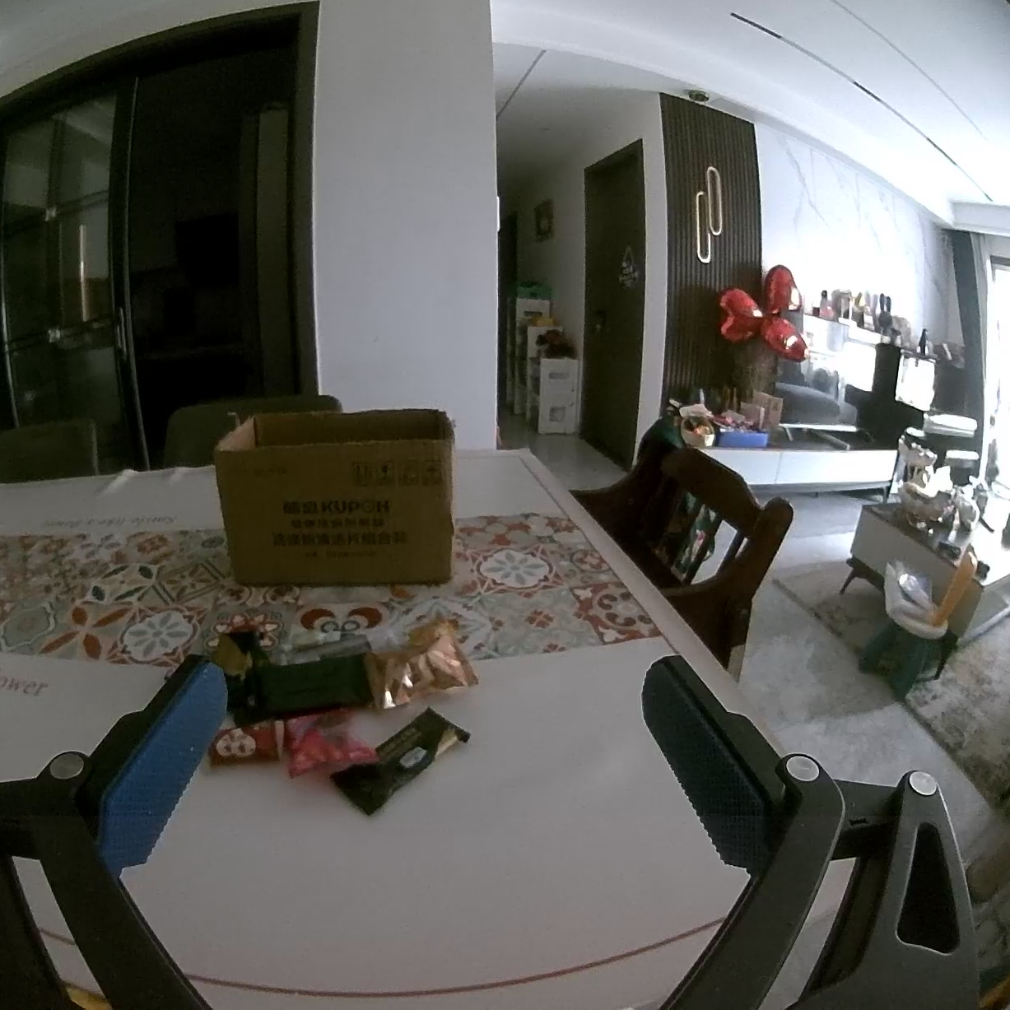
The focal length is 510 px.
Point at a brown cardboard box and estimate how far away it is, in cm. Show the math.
Pixel: (328, 499)
Edges: (221, 499), (452, 496)
Apparent span = √((452 − 221)² + (499 − 496)²) = 231 px
Actual span ≈ 22.4 cm
Depth = focal length × actual span ÷ apparent span = 510 × 22.4 ÷ 231 = 49.5 cm
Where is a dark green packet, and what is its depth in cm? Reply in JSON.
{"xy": [429, 733], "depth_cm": 31.6}
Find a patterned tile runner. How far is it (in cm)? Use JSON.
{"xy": [530, 588], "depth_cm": 50.5}
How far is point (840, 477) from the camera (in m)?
2.40
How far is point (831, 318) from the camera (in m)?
2.29
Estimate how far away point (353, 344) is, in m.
1.57
